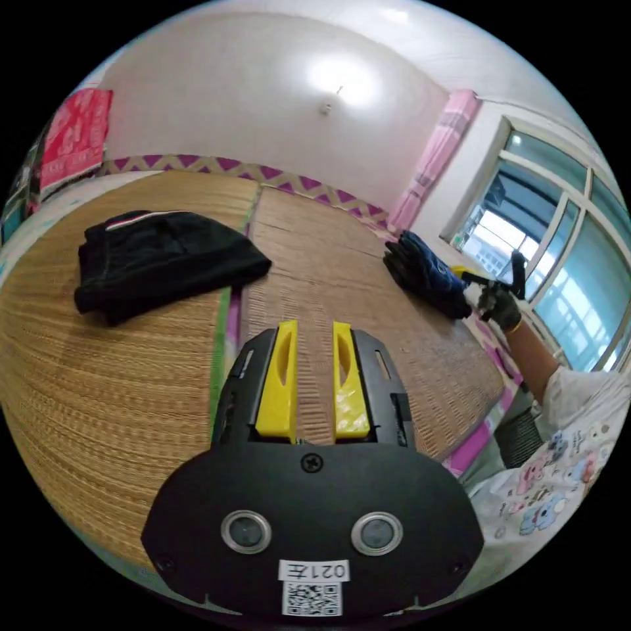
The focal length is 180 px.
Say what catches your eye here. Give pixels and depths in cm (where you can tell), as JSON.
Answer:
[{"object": "blue long sleeve", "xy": [424, 273], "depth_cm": 64.4}, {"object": "woven straw mat", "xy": [132, 394]}, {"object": "folded black garment", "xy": [163, 252], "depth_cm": 25.9}]

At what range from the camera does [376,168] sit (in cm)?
155.1

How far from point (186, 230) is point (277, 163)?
1.75 metres

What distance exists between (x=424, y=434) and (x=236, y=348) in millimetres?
378

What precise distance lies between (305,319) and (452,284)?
2.263ft

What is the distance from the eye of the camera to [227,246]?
13.17 inches

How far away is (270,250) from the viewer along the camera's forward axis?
530 mm

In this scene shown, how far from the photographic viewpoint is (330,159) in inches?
57.73

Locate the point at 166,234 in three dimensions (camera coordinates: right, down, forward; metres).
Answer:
(-0.326, -0.187, 0.293)

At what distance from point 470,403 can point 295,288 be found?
0.58m

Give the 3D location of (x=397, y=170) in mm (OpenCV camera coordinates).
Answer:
(889, -1686, 1554)

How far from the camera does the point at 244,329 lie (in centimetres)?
30.2

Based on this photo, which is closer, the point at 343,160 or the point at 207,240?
the point at 207,240

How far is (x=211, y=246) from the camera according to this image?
1.021ft

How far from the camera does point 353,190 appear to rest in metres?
1.74

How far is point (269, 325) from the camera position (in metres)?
0.33

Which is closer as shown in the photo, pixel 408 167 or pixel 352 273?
pixel 352 273
